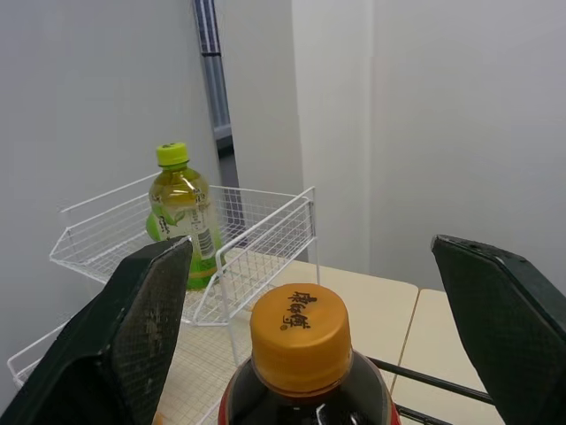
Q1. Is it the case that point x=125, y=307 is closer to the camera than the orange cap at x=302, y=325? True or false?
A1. True.

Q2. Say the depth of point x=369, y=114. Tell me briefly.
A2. 44.2 inches.

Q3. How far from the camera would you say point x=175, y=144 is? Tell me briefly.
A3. Roughly 13.2 inches from the viewpoint.

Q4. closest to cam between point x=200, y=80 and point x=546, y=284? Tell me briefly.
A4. Point x=546, y=284, by the look of it.

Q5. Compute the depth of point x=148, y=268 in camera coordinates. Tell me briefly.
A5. Somewhere near 2.9 inches.

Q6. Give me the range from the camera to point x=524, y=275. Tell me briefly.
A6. Roughly 2.7 inches from the viewpoint.

